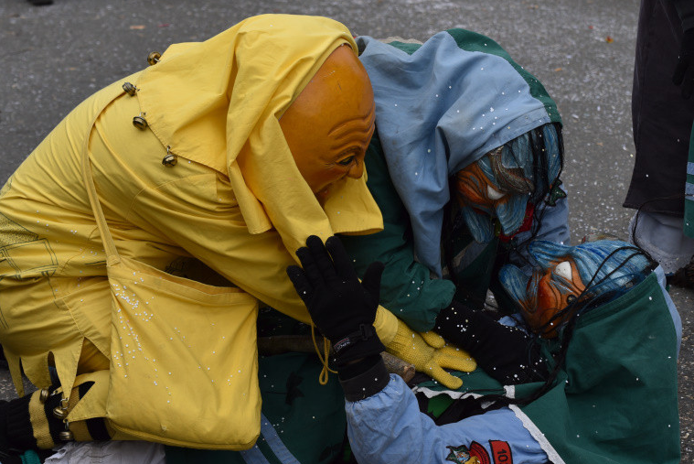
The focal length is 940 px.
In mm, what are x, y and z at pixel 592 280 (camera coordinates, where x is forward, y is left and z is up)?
(2054, -536, -106)

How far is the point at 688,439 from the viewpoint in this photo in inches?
84.5

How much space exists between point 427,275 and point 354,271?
32 centimetres

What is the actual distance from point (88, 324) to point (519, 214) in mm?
929

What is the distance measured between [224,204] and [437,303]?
0.52 metres

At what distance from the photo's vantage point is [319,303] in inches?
66.8

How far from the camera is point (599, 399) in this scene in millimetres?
2006

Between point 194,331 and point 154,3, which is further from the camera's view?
point 154,3

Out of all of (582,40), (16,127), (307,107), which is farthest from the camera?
(582,40)

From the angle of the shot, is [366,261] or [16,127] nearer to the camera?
[366,261]

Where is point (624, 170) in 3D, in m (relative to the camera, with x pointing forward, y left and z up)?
(3.69, -1.08, 0.24)

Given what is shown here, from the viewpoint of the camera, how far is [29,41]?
5020 mm

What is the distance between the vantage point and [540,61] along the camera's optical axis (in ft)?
15.7

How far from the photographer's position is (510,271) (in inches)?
88.7

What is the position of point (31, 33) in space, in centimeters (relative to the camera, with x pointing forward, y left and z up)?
(514, 172, 108)

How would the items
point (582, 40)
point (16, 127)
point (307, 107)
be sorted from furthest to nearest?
1. point (582, 40)
2. point (16, 127)
3. point (307, 107)

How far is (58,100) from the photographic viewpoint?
4.31m

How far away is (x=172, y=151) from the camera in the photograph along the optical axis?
175cm

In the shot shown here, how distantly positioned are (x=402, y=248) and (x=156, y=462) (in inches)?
26.8

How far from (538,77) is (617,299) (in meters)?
2.75

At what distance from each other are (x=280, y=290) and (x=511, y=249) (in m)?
0.69

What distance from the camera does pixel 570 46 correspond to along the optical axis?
499 cm

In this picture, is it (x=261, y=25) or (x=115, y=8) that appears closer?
(x=261, y=25)
